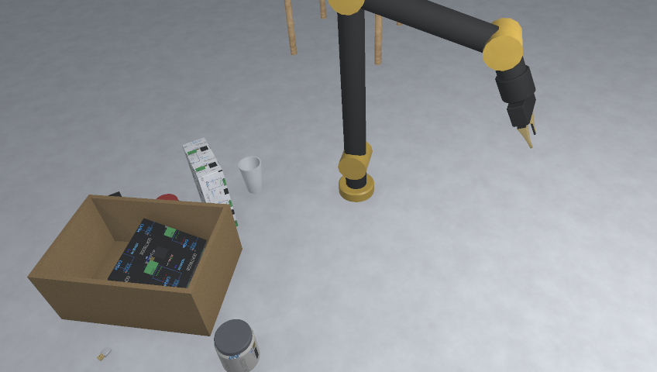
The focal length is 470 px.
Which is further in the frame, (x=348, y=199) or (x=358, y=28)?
(x=348, y=199)

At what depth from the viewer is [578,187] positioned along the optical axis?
1365mm

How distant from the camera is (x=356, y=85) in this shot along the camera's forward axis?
3.727ft

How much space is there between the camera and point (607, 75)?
178.8cm

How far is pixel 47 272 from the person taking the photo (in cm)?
107.5

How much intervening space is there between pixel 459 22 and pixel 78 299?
103.0 centimetres

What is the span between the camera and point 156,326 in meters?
1.096

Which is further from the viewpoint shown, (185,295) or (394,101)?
(394,101)

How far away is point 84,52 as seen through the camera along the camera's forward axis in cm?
221.6

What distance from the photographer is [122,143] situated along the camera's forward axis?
1.662 metres

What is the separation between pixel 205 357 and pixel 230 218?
0.326 meters

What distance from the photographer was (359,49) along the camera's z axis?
1.077 m

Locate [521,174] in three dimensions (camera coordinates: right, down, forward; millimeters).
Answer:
(579, -34, 1418)

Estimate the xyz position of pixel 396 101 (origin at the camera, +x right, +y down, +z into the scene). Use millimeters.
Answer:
(251, -314, 1750)

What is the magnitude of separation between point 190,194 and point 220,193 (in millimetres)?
257

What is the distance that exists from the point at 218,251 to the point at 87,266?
37.8 cm

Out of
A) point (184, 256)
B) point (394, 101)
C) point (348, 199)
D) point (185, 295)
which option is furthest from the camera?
point (394, 101)

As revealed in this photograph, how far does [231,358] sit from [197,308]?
0.130 metres

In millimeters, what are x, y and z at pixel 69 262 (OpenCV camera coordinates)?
(-626, 184, 1144)

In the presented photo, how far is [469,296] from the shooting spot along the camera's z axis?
1.122 metres

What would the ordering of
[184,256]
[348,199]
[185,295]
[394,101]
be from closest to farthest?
[185,295] → [184,256] → [348,199] → [394,101]

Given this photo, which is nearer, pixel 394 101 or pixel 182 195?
pixel 182 195

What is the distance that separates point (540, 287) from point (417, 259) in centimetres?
29.5
